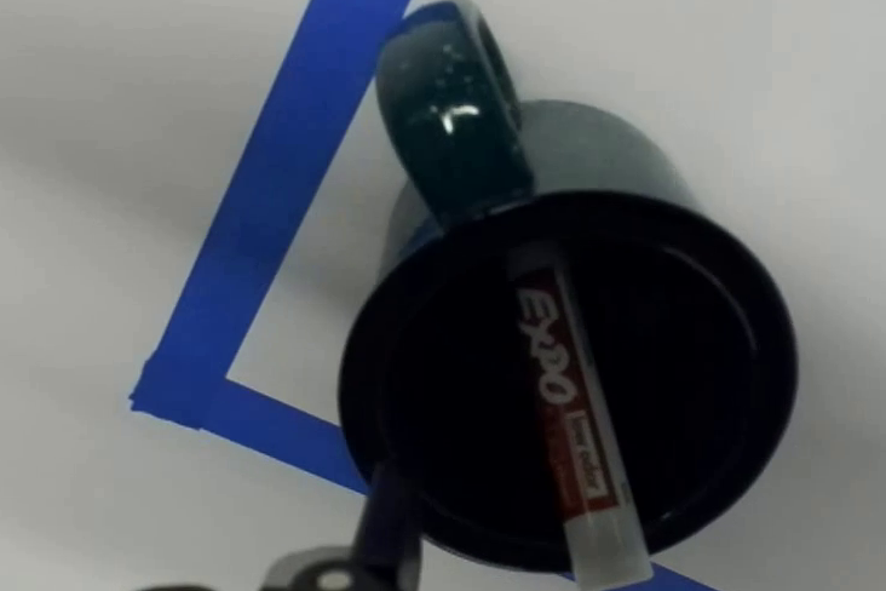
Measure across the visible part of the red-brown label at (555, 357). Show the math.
Real size: about 6.3 cm
Opposite edges: (536, 270), (589, 510)
Size in pixels = sqrt((589 - 536)^2 + (510 - 270)^2) = 246 px
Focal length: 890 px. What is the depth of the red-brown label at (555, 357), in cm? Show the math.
Distance = focal length * real size / size in pixels = 890 * 6.3 / 246 = 22.8 cm
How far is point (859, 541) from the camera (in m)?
0.350
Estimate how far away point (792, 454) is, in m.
0.326
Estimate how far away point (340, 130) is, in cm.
25.7
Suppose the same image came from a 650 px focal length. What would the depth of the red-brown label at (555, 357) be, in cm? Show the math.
Distance = focal length * real size / size in pixels = 650 * 6.3 / 246 = 16.6 cm
